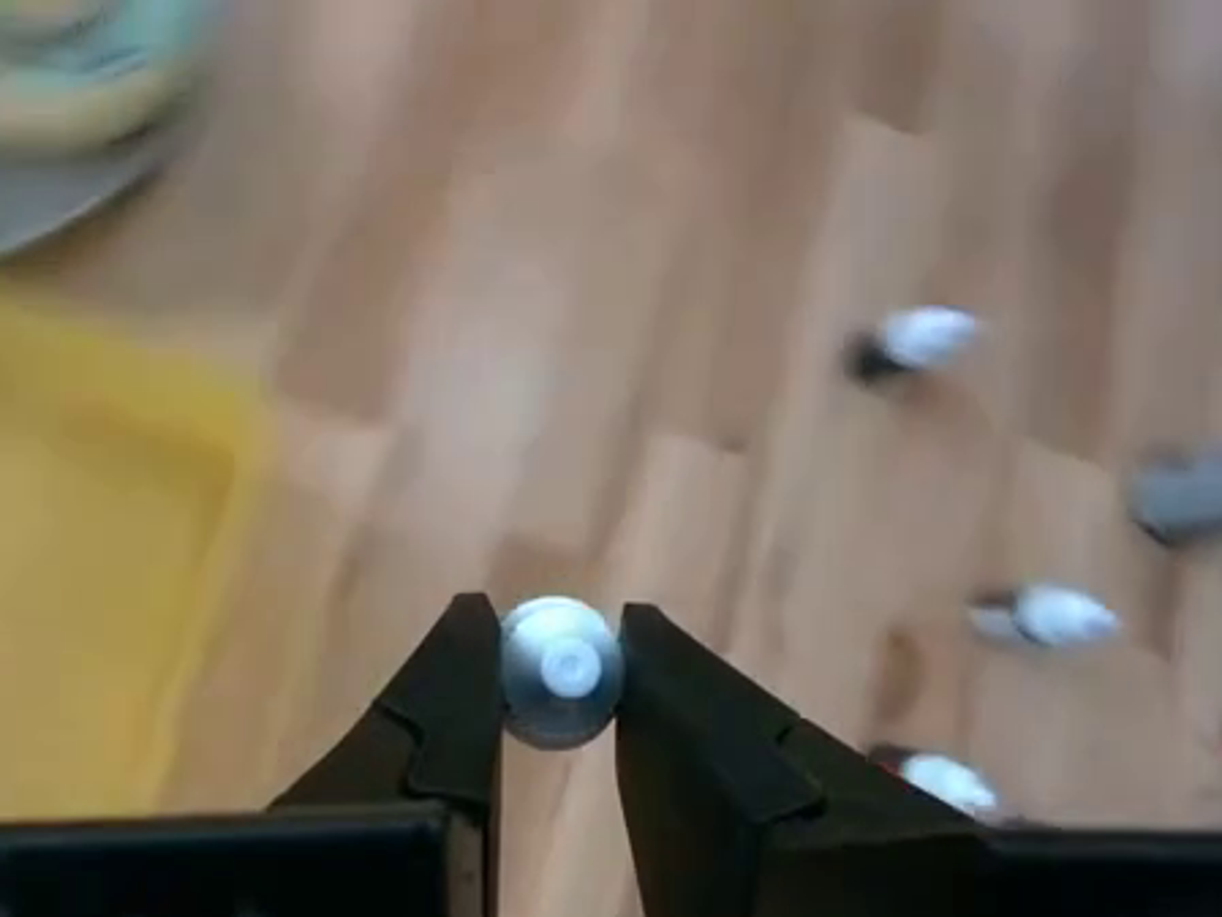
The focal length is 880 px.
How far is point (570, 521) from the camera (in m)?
0.287
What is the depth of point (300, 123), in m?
0.284
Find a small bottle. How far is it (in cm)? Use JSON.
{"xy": [1054, 616], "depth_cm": 28.3}
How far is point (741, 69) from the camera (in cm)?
32.5
